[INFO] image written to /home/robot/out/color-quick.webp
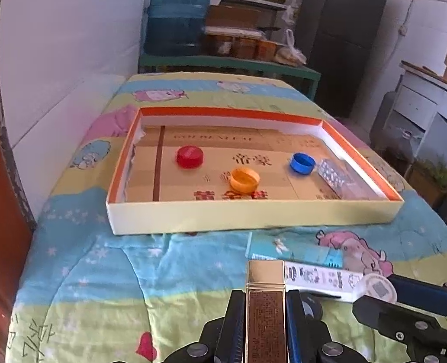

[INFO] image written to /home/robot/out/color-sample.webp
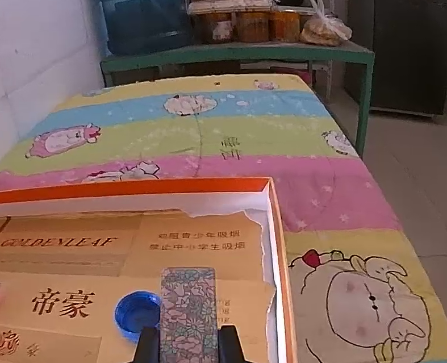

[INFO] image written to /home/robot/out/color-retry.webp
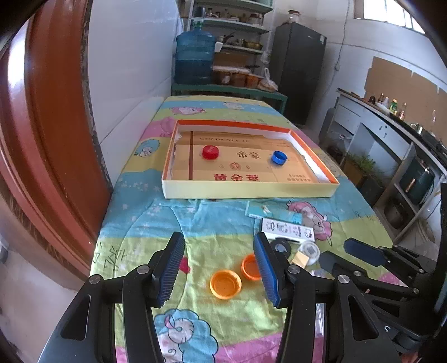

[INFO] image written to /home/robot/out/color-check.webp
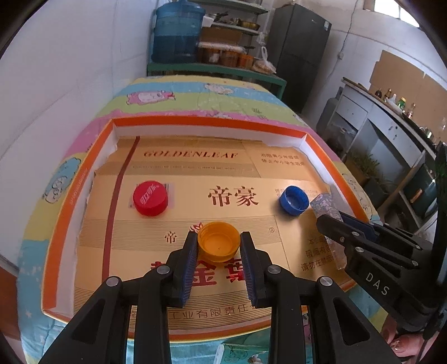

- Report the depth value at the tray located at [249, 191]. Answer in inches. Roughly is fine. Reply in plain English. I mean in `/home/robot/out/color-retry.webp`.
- The depth is 10 inches.
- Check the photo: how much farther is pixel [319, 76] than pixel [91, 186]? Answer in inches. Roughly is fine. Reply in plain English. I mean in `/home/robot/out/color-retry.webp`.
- Pixel [319, 76] sits 61 inches further back.
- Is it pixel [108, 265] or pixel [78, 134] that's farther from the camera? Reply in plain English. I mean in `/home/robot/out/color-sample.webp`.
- Pixel [78, 134] is the farther one.
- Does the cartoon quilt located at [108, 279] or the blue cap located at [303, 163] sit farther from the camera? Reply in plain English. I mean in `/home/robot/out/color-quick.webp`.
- The blue cap, it's more distant.
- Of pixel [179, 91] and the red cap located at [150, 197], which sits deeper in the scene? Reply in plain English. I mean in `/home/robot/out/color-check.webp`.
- That's pixel [179, 91].
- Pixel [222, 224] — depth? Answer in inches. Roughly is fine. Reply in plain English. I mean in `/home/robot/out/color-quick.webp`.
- The camera is 9 inches from pixel [222, 224].
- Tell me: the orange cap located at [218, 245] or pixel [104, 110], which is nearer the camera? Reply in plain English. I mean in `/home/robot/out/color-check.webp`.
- Pretty sure it's the orange cap located at [218, 245].
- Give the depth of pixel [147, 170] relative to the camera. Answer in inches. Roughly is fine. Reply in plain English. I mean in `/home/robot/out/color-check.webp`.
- 7 inches or so.
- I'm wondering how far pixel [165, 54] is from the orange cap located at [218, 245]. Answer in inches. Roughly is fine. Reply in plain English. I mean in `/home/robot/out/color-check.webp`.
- I'd say 39 inches.
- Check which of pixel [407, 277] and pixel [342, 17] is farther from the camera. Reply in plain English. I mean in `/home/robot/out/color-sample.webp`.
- pixel [342, 17]
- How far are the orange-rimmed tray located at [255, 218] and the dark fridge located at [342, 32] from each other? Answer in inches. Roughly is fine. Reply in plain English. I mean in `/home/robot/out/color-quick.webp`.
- Around 88 inches, point to point.
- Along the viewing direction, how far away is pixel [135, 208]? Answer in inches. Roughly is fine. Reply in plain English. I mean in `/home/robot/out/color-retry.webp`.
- Pixel [135, 208] sits about 9 inches away.
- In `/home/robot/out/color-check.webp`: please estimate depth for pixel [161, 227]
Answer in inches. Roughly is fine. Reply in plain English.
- 5 inches.
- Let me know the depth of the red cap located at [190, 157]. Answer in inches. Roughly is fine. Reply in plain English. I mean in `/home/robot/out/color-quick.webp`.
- Around 12 inches.
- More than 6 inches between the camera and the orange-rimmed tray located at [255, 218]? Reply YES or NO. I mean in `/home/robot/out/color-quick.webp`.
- YES.
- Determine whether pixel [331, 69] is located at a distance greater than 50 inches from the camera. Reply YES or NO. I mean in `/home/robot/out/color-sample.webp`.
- YES.
